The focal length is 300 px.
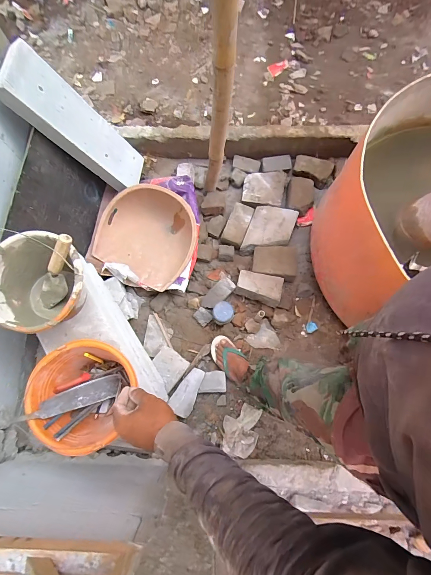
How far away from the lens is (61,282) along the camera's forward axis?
82.0 centimetres

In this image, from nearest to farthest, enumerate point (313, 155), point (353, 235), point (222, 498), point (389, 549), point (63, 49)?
point (389, 549)
point (222, 498)
point (353, 235)
point (313, 155)
point (63, 49)

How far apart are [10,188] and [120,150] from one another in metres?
0.477

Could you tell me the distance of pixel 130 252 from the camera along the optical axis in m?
1.432

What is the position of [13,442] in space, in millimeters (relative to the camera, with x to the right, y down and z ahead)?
(-796, 609, 1114)

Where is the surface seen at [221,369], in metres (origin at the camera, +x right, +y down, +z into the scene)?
(0.024, 0.356, 1.265)

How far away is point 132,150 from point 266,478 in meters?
1.506

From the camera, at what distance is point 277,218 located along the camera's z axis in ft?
4.835

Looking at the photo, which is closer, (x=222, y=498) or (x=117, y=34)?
(x=222, y=498)

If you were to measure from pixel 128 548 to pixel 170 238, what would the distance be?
3.891 ft

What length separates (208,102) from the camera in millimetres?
1942

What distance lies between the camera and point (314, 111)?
77.37 inches

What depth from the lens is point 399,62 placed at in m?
2.133

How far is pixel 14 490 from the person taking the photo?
802 millimetres

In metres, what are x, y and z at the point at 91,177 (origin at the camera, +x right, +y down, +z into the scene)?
(-0.552, -0.488, 1.330)

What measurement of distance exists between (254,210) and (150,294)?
2.137 feet

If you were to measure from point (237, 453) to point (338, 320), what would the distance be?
72.4 cm

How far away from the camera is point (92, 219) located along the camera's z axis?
1.357 meters

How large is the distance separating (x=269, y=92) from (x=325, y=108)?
37.0 cm

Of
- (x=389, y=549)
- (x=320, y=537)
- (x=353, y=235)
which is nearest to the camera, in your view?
(x=389, y=549)

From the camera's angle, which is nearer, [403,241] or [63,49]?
[403,241]

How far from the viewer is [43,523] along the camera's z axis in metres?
0.648

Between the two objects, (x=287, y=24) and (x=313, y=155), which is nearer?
(x=313, y=155)
